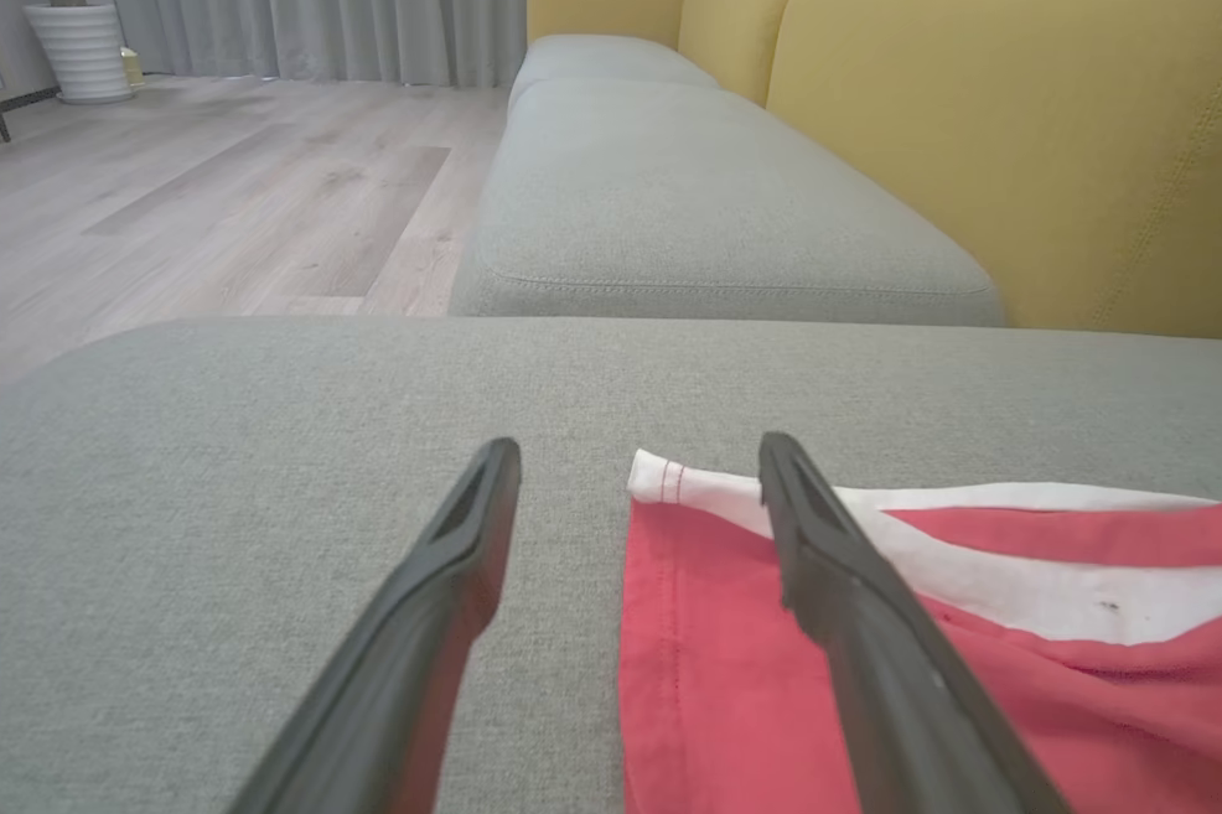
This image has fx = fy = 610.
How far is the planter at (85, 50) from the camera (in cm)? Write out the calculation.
Actual size ≈ 27.8 cm
Edges: (48, 58), (119, 44)
Size in pixels = sqrt((119 - 48)^2 + (58 - 44)^2) = 72 px
Distance = focal length * actual size / size in pixels = 610 * 27.8 / 72 = 235.5 cm
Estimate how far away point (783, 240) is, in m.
0.596
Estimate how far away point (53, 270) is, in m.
1.194
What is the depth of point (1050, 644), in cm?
18.8
